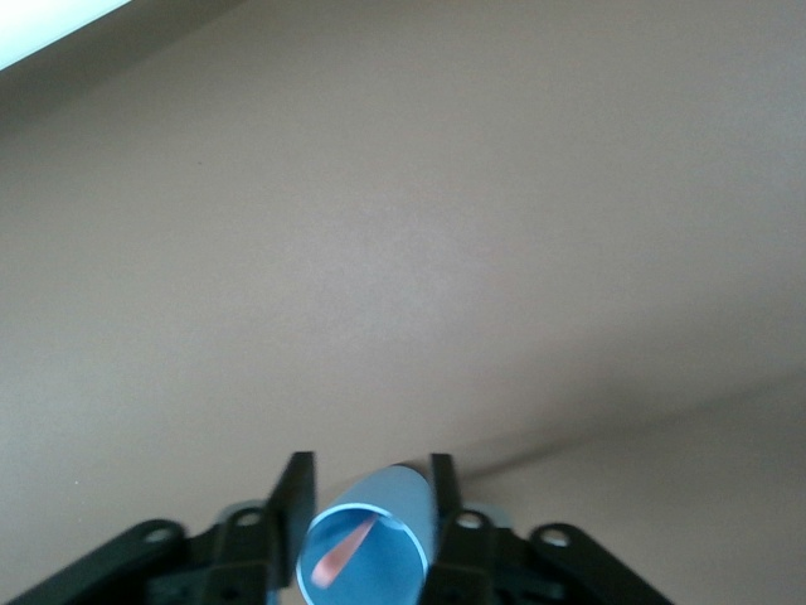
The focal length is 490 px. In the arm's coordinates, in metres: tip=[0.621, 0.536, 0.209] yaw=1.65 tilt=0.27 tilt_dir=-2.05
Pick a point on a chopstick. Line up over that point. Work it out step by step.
Chopstick: at (339, 555)
Where the gripper would land: (454, 389)
Error right in the image ≈ -0.056 m
Error up in the image ≈ -0.085 m
Image right, in the arm's axes = (cos(yaw), sin(yaw)) = (cos(1.65), sin(1.65)) = (-0.079, 0.997)
Image up, in the arm's axes = (-sin(yaw), cos(yaw)) = (-0.997, -0.079)
Move = error right × image right + error up × image up = -0.056 × (-0.079, 0.997) + (-0.085) × (-0.997, -0.079) = (0.089, -0.049) m
New position = tip + move = (0.621, 0.536) + (0.089, -0.049) = (0.710, 0.487) m
Length of the move = √(0.089² + (-0.049)²) = 0.102 m
Already lined up (within 0.02 m)? 0.102 ≥ 0.02, so no
